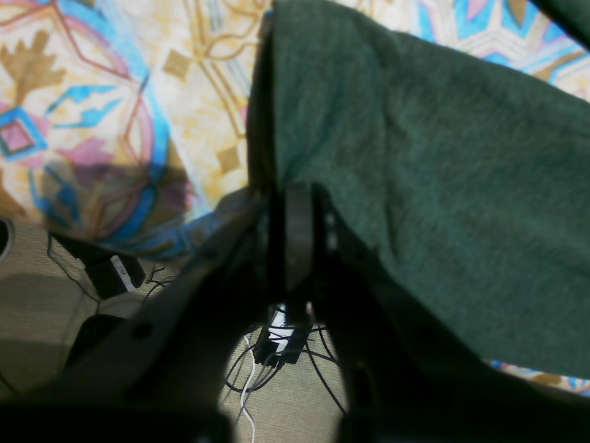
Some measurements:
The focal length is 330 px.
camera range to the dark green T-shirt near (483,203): 0.133 m
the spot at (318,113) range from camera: 0.110 m
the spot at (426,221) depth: 0.125 m
